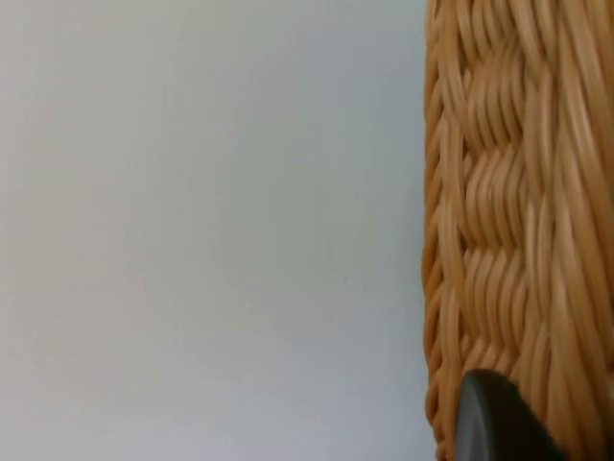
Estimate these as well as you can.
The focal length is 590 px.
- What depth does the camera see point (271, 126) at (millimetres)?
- ~301 millimetres
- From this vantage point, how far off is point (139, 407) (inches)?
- ~10.1 inches
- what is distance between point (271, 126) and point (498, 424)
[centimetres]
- ~22.9 centimetres
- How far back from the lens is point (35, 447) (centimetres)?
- ~23.5 centimetres
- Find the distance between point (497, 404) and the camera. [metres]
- ~0.102 metres
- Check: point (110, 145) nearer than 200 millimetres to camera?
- No
